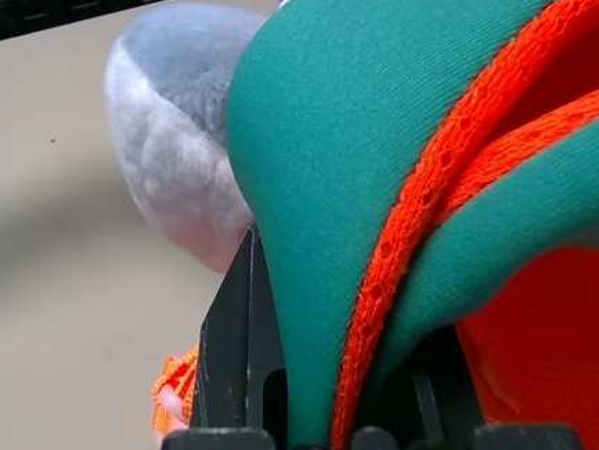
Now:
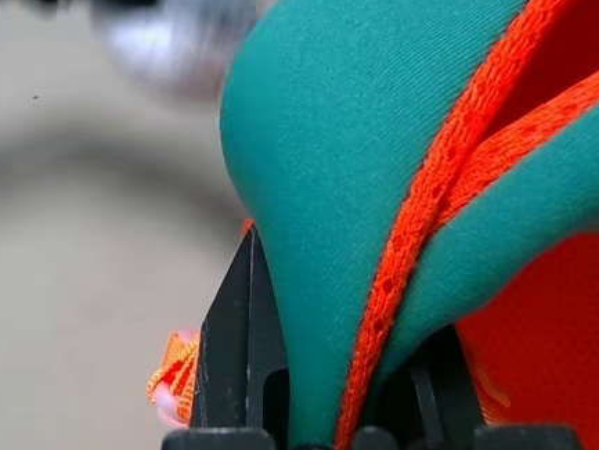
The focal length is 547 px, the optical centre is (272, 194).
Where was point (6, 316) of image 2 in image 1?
[24, 341]
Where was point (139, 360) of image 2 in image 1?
[152, 383]
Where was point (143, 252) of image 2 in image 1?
[158, 277]
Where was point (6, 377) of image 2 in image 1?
[22, 400]
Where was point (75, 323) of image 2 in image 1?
[91, 347]
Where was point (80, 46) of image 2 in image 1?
[102, 83]
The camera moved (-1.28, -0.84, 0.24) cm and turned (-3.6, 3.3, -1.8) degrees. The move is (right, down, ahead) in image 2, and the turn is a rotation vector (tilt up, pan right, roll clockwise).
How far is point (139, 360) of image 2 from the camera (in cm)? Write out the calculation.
Same point in image 1: (152, 383)
Lens distortion: small
Without the rotation = (152, 383) rotated by (3.6, -3.3, 1.8) degrees = (116, 343)
Parallax in x = 116 − 139 = -23 px
Pixels from centre = 116 − 272 = -156 px
Depth = (focal length × move right − pixels from centre × move ahead) ÷ parallax = (547 × (-1.28) − (-156) × 0.24) ÷ (-23) = (-700.16 − (-37.44)) ÷ (-23) = -662.72 ÷ (-23) = 28.8 cm
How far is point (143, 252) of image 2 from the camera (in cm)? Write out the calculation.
Same point in image 1: (158, 277)
Lens distortion: small
Without the rotation = (158, 277) rotated by (3.6, -3.3, 1.8) degrees = (124, 239)
Parallax in x = 124 − 143 = -19 px
Pixels from centre = 124 − 272 = -148 px
Depth = (focal length × move right − pixels from centre × move ahead) ÷ parallax = (547 × (-1.28) − (-148) × 0.24) ÷ (-19) = (-700.16 − (-35.52)) ÷ (-19) = -664.64 ÷ (-19) = 35.0 cm
